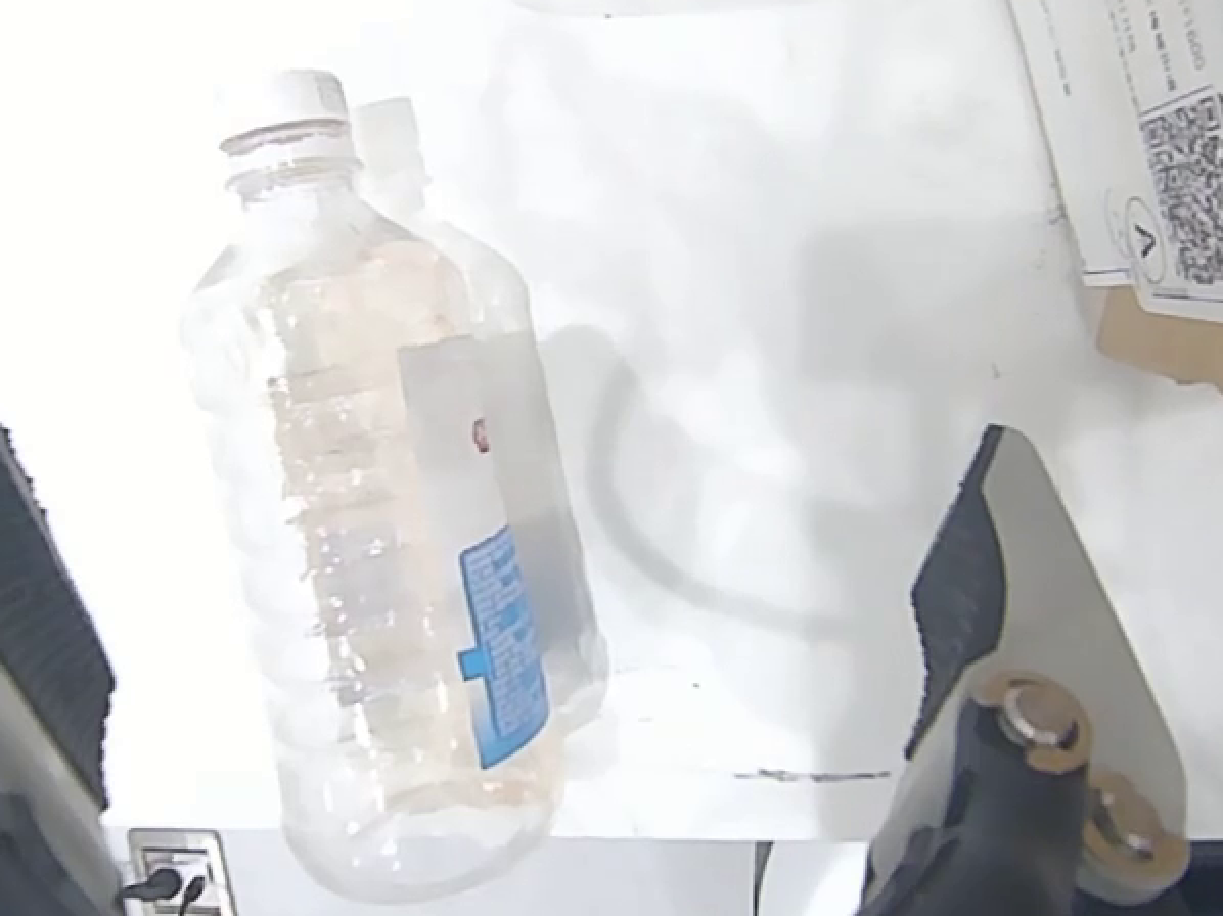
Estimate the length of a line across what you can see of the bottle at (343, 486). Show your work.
Physical size ≈ 5.3 cm
Endpoints: (227, 511), (492, 456)
Size in the image = √((492 − 227)² + (511 − 456)²) = 271 px
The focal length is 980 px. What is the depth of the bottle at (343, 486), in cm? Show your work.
Distance = focal length × physical size / size in the image = 980 × 5.3 / 271 = 19.2 cm
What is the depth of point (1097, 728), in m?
0.087
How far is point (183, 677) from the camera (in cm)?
29.0
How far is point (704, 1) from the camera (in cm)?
23.4
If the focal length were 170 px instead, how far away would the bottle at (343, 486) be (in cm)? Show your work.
Distance = focal length × physical size / size in the image = 170 × 5.3 / 271 = 3.3 cm
